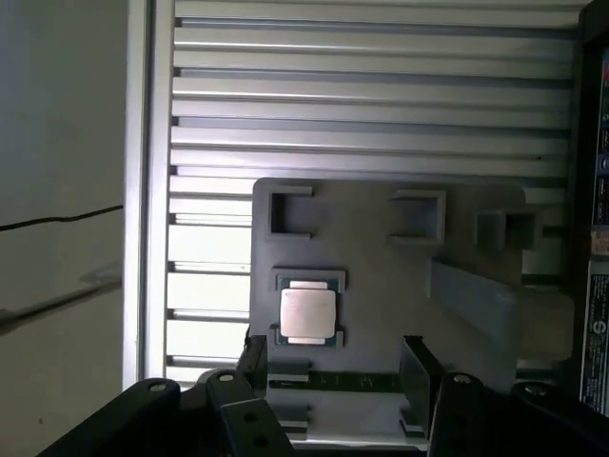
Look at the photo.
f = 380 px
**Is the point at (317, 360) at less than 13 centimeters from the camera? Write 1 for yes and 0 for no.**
0

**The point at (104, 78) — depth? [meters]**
Approximately 1.141 meters.

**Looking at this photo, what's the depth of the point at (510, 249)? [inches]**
Maybe 11.8 inches.

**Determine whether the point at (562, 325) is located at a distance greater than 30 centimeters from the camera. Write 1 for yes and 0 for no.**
0

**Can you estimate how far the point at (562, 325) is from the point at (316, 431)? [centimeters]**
Around 21.7 centimeters.

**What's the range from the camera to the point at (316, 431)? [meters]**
The point at (316, 431) sits about 0.307 meters away.

